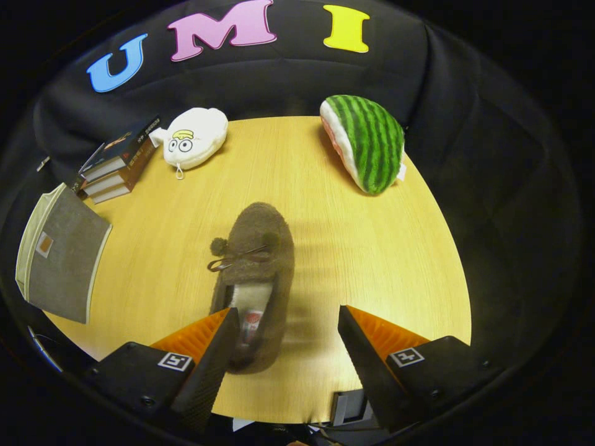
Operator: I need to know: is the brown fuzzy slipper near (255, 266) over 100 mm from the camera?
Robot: yes
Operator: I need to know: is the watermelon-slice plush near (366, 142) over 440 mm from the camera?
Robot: no
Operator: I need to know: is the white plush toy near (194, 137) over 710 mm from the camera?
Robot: no
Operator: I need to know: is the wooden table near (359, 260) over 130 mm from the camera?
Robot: yes
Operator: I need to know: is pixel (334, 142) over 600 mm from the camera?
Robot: no
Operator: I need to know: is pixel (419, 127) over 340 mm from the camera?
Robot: yes
